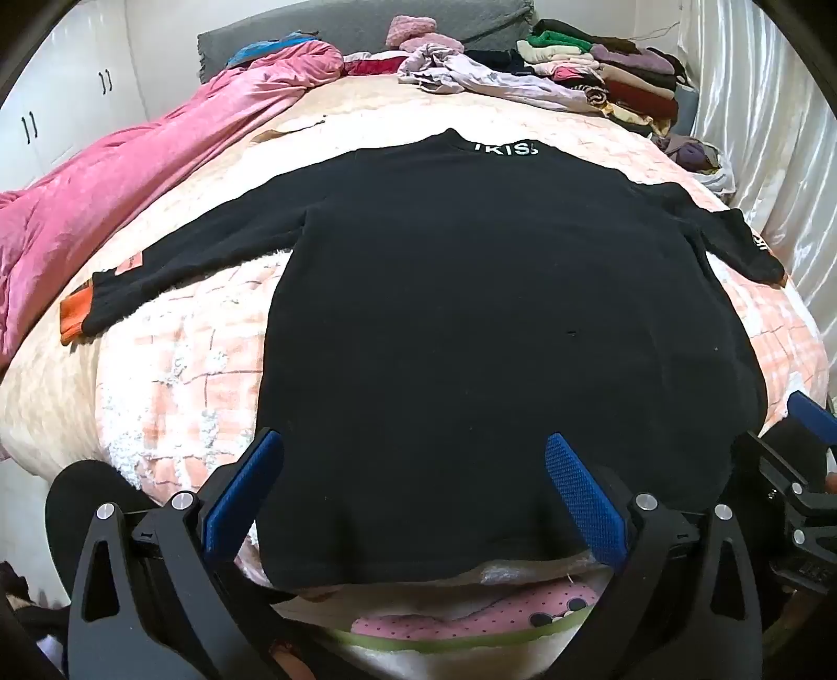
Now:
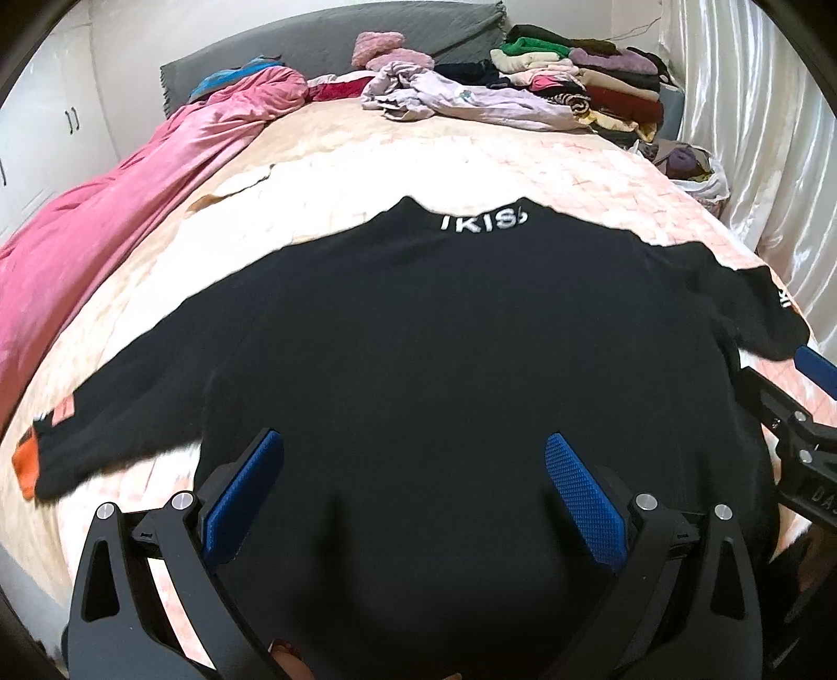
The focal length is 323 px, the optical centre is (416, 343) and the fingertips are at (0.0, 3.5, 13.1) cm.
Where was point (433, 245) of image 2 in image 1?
[468, 158]
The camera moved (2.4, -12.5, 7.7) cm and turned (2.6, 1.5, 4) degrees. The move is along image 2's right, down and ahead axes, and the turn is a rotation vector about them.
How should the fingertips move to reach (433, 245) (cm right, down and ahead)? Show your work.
Same point in image 1: (468, 158)
Lens distortion: too large to triangulate
Estimated depth ≈ 26.8 cm
Right of the camera ≈ 1.5 cm
Down from the camera ≈ -8.5 cm
Offset = (right, down, depth) − fingertips = (1.5, -8.5, 26.8) − (0.0, 3.5, 13.1) = (1.5, -12.0, 13.7) cm
Between the fingers? no
